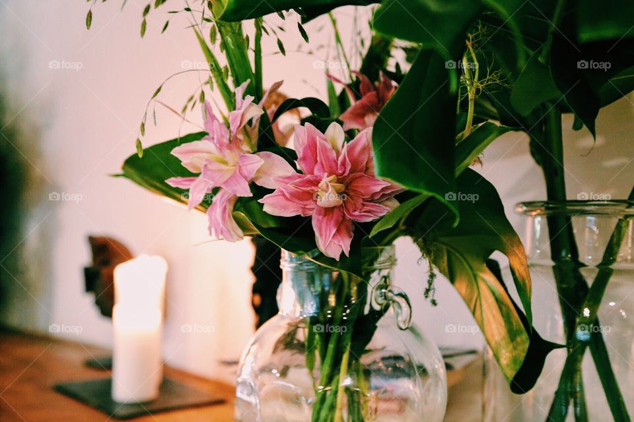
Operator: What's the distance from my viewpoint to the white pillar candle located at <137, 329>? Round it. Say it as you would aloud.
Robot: Ninety-four centimetres.
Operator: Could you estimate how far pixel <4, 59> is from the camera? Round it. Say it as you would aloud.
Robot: One hundred forty-eight centimetres.
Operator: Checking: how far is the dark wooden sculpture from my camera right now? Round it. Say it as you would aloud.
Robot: One hundred twenty-one centimetres.
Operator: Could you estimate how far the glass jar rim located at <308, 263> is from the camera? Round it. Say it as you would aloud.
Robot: Sixty-six centimetres.
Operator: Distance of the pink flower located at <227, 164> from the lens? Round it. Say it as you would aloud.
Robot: Sixty-one centimetres.
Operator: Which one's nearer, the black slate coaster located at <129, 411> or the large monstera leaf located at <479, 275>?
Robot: The large monstera leaf.
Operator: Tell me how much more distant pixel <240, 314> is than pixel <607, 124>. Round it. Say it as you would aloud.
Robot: Thirty-two centimetres.
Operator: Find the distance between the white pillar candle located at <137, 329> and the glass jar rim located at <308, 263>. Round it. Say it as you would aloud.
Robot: Thirty-five centimetres.
